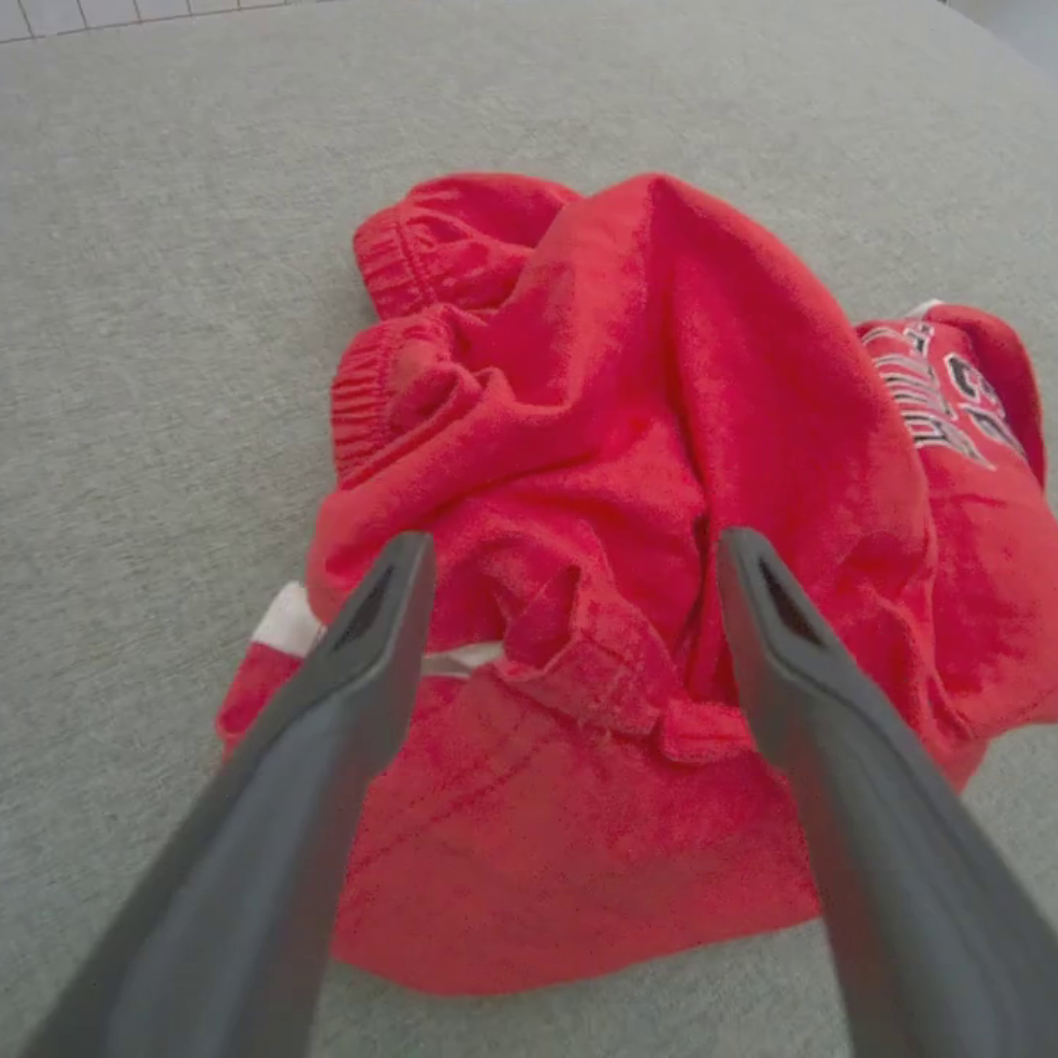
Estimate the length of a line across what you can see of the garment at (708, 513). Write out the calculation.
Real size: about 16.4 cm
Endpoints: (577, 977), (784, 248)
Size in the image = sqrt((784 - 577)^2 + (977 - 248)^2) = 758 px
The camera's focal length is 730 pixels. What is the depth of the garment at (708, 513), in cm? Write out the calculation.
Depth = focal length * real size / size in the image = 730 * 16.4 / 758 = 15.8 cm
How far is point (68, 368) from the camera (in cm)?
18.7
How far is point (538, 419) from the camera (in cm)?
14.9
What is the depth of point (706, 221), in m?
0.171
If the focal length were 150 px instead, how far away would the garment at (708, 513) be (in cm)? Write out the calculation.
Depth = focal length * real size / size in the image = 150 * 16.4 / 758 = 3.2 cm
